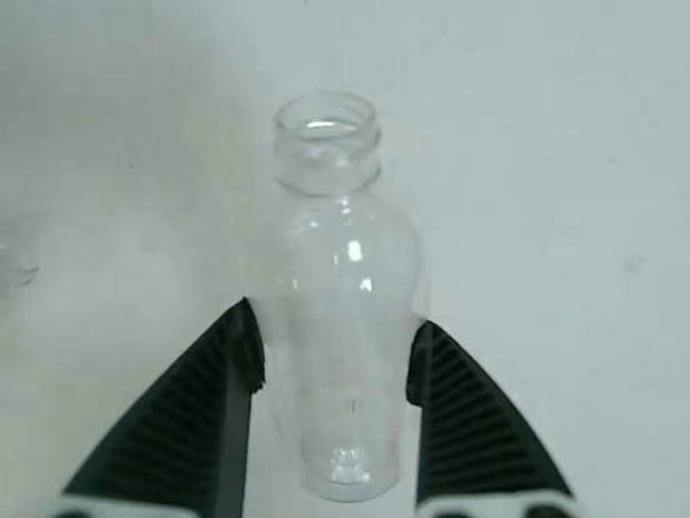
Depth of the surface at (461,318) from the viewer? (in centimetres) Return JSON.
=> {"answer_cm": 21.6}
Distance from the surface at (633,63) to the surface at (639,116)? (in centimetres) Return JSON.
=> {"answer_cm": 1.9}
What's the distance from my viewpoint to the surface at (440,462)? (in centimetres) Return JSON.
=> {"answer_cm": 8.2}
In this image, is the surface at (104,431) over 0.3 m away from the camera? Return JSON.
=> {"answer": false}
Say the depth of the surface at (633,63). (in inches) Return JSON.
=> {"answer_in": 7.8}
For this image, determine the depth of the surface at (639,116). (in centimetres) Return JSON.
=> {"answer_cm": 20.2}
